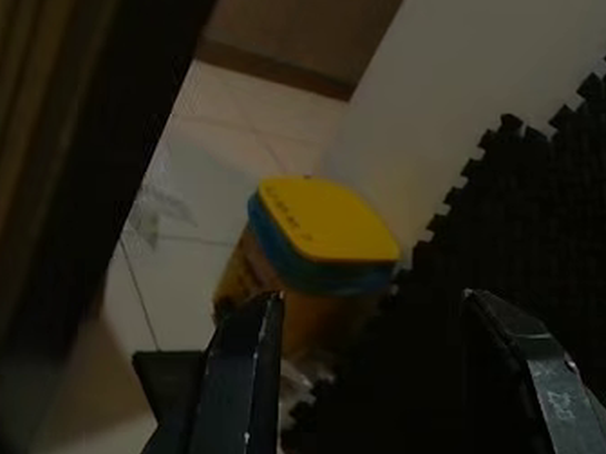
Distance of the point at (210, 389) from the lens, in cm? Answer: Around 8.4 centimeters
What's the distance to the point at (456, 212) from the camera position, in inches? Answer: Around 38.2 inches
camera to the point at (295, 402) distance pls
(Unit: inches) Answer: Around 43.3 inches
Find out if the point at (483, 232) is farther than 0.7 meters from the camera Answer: Yes
